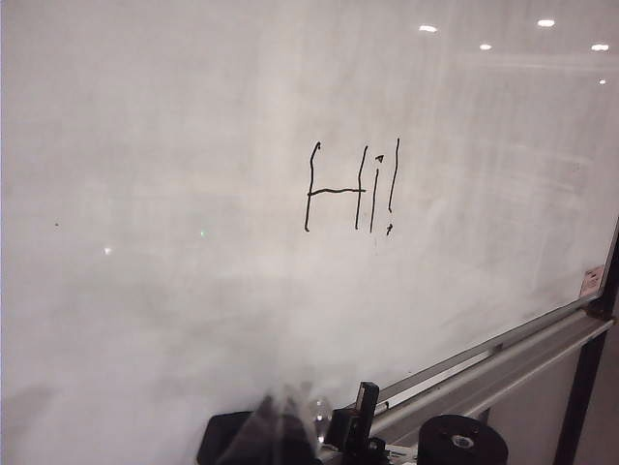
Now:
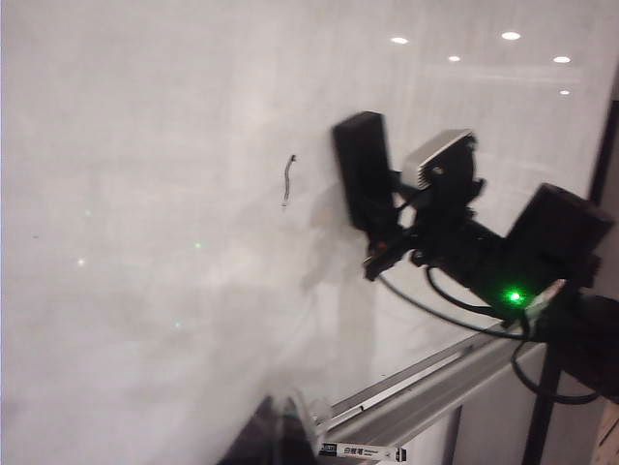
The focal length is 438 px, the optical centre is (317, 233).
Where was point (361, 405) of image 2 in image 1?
[386, 401]
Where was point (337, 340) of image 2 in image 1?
[361, 336]
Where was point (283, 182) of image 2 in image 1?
[308, 170]
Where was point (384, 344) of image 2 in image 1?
[410, 341]
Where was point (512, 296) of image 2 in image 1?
moved
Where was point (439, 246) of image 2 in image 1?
moved
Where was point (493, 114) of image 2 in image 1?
[528, 103]
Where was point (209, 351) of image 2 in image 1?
[231, 343]
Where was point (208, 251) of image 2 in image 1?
[230, 241]
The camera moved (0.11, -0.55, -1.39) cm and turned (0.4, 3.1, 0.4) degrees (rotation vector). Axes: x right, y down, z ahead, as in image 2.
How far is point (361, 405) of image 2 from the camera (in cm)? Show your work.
Same point in image 1: (386, 401)
Lens distortion: small
Corrected for the turn = (386, 401) rotated by (-0.4, -3.1, -0.4) degrees = (363, 403)
Parallax in x = 363 - 361 = 2 px, too small to triangulate
Depth ≈ 61.1 cm
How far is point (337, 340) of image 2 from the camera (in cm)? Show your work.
Same point in image 1: (361, 336)
Lens distortion: small
Corrected for the turn = (361, 336) rotated by (-0.4, -3.1, -0.4) degrees = (338, 339)
Parallax in x = 338 - 337 = 1 px, too small to triangulate
Depth ≈ 55.3 cm
